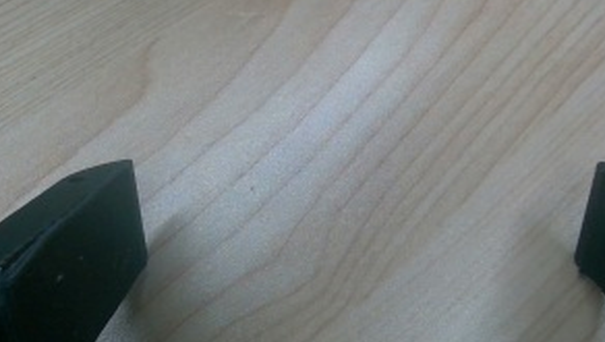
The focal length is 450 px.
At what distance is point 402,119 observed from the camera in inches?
5.71

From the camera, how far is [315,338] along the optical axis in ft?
0.390

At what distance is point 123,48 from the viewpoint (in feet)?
0.526

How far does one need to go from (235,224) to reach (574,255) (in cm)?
9.7

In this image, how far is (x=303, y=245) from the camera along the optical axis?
0.424 ft

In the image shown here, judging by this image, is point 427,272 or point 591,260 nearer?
point 591,260

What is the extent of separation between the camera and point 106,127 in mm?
148

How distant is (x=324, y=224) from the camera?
0.131 metres

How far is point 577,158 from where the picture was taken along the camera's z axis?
0.137 metres

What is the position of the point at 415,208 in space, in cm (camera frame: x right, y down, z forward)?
(3.4, 1.1, 13.3)

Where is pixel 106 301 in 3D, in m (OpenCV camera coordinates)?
(-0.035, 0.024, 0.082)

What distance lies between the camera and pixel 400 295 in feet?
0.402

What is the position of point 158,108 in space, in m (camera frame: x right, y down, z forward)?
(-0.047, -0.020, 0.150)

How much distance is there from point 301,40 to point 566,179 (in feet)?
0.323

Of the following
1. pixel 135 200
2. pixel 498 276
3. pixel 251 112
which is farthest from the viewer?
pixel 251 112

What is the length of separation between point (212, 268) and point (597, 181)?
0.098 meters

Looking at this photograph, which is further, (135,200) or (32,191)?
(32,191)

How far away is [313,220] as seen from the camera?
13.2cm

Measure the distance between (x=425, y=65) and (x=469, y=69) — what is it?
1.5 cm

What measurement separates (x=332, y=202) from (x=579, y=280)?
0.073m

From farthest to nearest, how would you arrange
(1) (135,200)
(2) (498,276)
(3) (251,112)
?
(3) (251,112) > (2) (498,276) > (1) (135,200)

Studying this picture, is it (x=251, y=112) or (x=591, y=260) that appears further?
(x=251, y=112)

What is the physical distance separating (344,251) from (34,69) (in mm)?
123
